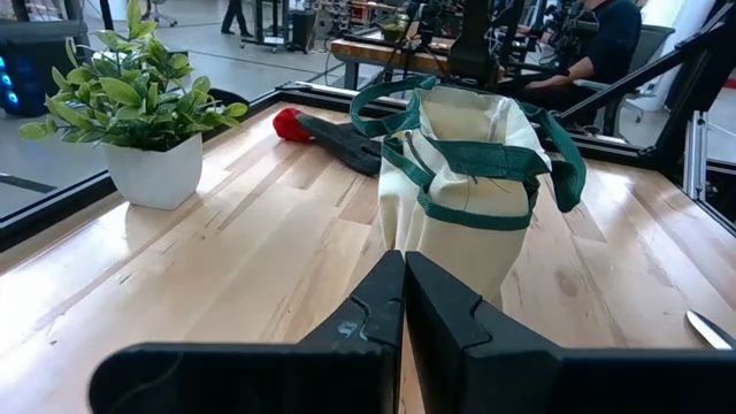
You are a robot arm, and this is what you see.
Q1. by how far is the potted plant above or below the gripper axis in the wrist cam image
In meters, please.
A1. up: 0.025

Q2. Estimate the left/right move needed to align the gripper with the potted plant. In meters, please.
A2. left: 0.198

